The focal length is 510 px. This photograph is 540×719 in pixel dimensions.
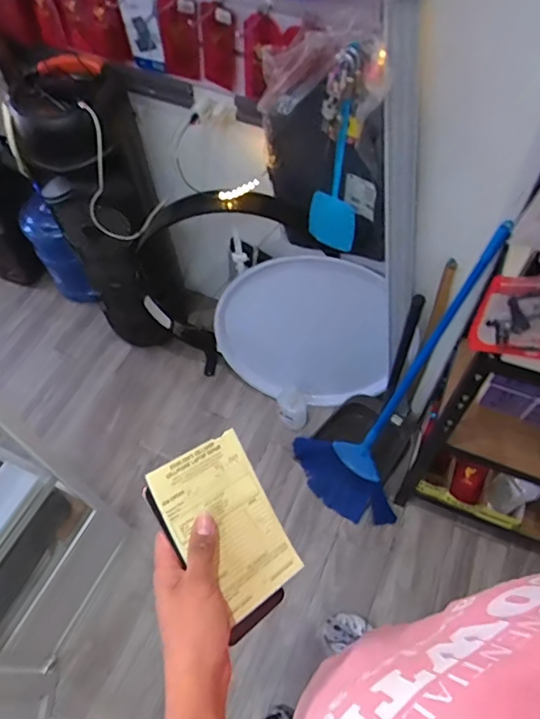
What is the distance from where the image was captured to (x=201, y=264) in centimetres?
170.8

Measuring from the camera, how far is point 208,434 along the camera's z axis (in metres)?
1.679

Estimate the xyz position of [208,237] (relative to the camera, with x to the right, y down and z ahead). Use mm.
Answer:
(-185, -363, 1509)

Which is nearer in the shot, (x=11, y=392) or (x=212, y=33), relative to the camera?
(x=212, y=33)

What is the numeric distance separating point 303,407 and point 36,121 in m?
1.024

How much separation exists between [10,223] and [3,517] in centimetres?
112.8

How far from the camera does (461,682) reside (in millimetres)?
241

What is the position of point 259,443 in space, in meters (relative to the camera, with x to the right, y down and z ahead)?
(-0.035, 0.279, 1.670)

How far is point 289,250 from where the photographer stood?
1.478 metres

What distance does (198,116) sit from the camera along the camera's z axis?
121.9 cm

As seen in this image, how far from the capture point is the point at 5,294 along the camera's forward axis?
6.024ft

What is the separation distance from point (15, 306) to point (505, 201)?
1618 millimetres

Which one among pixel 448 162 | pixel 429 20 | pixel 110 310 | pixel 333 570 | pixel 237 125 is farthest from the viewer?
pixel 110 310

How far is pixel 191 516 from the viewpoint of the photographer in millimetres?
461

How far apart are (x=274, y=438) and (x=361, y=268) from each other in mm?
649

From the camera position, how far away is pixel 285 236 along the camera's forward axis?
139.5 cm

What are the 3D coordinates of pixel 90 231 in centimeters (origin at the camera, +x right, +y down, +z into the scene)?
(-46.6, -33.1, 130.9)

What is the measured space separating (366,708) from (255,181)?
3.713 feet

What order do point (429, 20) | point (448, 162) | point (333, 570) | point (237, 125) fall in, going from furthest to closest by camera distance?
point (333, 570) > point (237, 125) > point (448, 162) > point (429, 20)

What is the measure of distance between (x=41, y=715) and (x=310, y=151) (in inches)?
59.30

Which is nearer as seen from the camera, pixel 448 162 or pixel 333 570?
pixel 448 162

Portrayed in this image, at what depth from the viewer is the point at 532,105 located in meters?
0.838

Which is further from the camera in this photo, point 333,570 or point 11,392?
point 11,392
